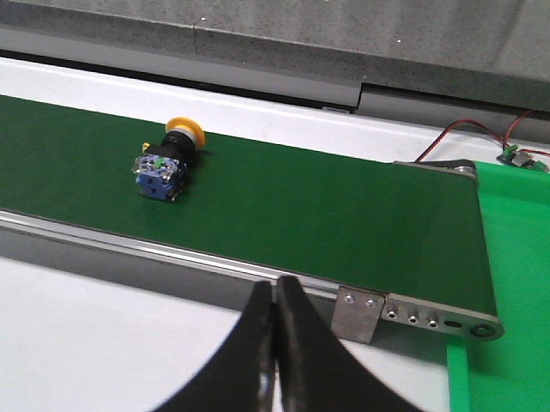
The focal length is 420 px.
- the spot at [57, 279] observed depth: 31.2 centimeters
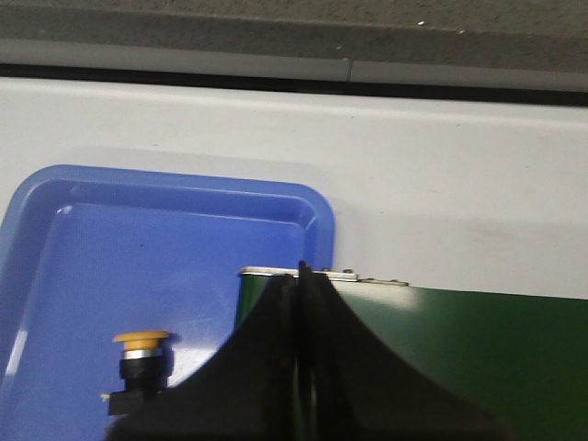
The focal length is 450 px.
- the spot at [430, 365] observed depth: 27.5 centimeters
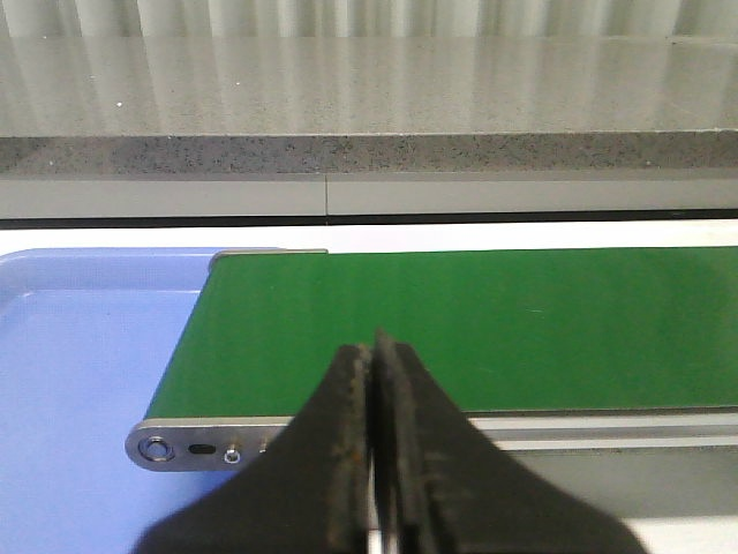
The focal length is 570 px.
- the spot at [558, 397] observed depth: 26.9 centimeters
